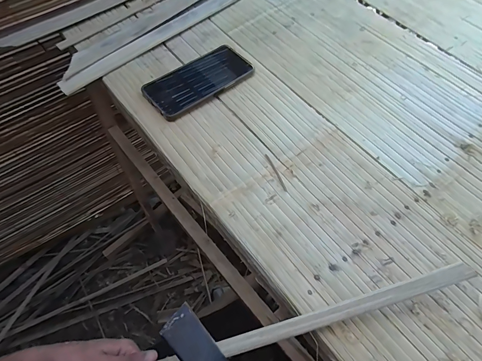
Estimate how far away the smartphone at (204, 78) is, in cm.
45.4
